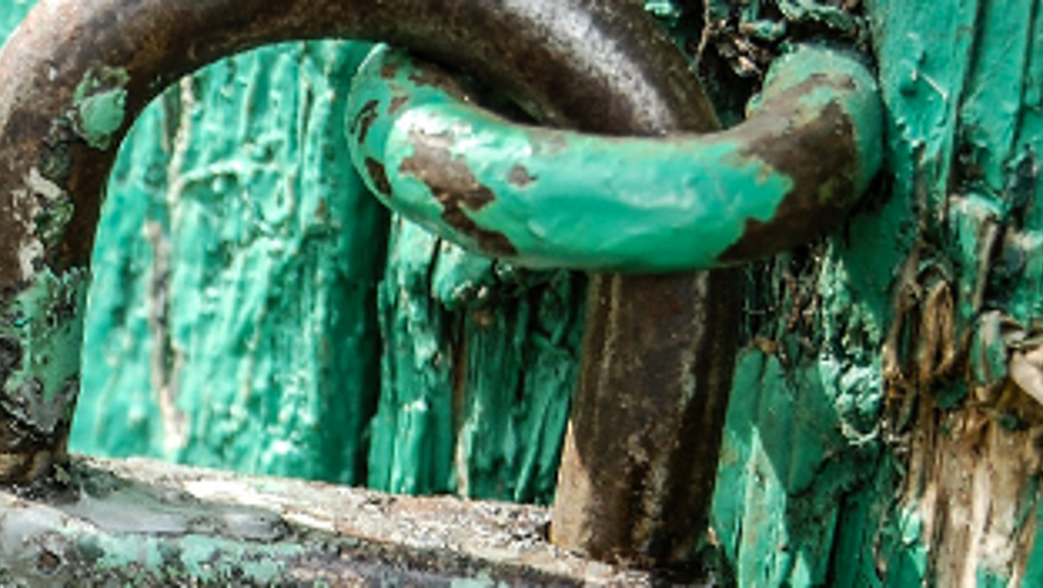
### Which one is deeper in the image, the green painted metal loop or point 690,5?
point 690,5

### Distance from camera to point 810,278: does it exceed 20 centimetres?
no

### What's the depth to point 897,402 (cm)? Digits only.
14.8

### i need the depth for point 11,278
(Unit: cm) Digits only.
15.4

### Estimate how far point 897,402 lies from the green painted metal loop @ 623,175 in the physical scene. (Unit: cm) Digits only.
2.7

